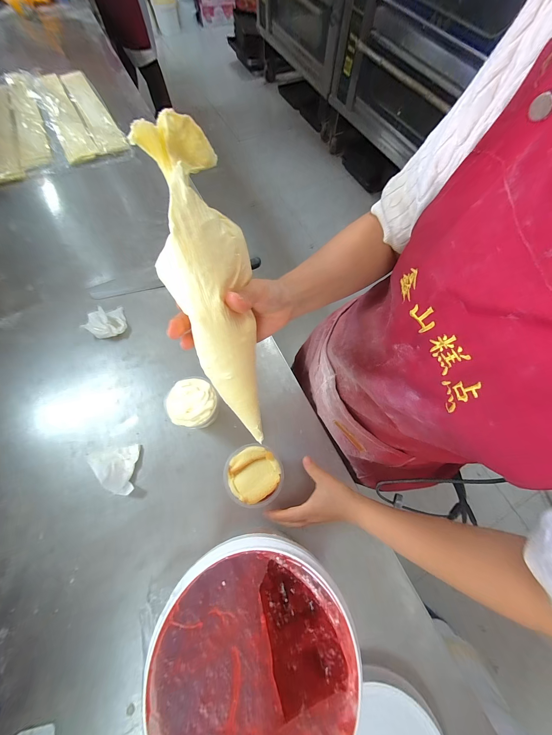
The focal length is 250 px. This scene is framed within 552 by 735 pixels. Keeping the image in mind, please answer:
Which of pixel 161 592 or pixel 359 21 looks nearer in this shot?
pixel 161 592

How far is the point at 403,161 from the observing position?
1.695 meters

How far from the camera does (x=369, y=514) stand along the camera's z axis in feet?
1.165

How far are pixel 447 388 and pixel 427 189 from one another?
18.9 centimetres

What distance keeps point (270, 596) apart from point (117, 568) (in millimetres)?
291

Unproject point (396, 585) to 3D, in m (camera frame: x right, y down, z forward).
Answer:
(0.202, 0.366, 0.423)

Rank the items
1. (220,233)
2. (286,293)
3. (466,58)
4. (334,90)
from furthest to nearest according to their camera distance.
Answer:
(334,90) → (466,58) → (286,293) → (220,233)

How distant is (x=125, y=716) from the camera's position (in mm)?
353

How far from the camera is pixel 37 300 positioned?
2.010 ft

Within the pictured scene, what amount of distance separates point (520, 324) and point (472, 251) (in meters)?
0.061

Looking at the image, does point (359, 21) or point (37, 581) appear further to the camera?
point (359, 21)

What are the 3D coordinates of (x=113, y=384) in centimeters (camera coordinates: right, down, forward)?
(-34.1, 3.5, 52.7)

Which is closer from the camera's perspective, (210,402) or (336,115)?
(210,402)

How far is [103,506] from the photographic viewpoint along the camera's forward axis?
1.461 feet

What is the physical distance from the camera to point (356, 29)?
1582 mm

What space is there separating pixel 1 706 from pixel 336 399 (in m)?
0.648

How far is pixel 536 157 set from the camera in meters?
0.150

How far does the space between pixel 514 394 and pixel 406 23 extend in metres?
2.226

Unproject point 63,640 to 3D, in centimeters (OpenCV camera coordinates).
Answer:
(-32.0, 41.2, 37.9)

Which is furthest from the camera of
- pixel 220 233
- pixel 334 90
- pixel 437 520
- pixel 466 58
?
pixel 334 90

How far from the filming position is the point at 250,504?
38.4 cm

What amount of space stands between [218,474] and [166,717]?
0.880 feet

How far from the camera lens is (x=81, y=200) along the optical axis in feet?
2.504
